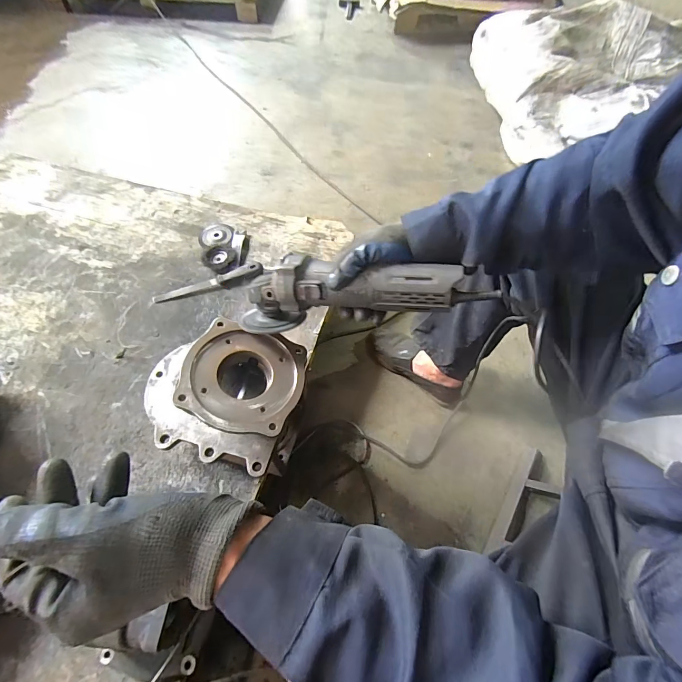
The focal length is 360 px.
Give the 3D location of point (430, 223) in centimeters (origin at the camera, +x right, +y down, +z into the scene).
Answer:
(10.4, -13.6, 41.9)

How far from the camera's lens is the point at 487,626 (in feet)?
0.65

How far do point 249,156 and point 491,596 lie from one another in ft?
5.21

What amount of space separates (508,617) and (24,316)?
3.502 feet

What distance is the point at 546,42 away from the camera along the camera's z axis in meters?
1.28

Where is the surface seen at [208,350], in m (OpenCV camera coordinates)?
(-0.182, 0.013, 0.496)

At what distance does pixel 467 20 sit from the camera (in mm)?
2008

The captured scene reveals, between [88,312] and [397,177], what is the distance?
1068mm

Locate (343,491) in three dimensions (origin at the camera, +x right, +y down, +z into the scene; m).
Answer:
(0.006, 0.320, 0.764)

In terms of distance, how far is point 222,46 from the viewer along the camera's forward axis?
2.10 metres

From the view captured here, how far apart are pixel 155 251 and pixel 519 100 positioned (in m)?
1.33

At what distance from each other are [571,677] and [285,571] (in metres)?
0.17

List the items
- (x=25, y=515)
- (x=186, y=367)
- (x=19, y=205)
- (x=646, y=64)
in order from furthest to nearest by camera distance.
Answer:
(x=646, y=64) > (x=19, y=205) > (x=186, y=367) > (x=25, y=515)

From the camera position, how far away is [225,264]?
89.8 cm

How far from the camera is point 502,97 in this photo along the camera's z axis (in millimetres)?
1330

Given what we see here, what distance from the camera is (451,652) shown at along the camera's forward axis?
19.0 cm

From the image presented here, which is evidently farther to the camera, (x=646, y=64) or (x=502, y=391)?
(x=646, y=64)

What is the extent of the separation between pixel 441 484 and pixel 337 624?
62.6 cm

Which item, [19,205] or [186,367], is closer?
[186,367]

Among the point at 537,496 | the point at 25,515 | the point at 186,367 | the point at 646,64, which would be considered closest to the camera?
the point at 25,515

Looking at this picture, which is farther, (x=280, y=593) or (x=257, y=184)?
(x=257, y=184)

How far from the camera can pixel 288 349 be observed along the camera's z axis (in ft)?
1.70

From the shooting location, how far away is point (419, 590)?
206mm
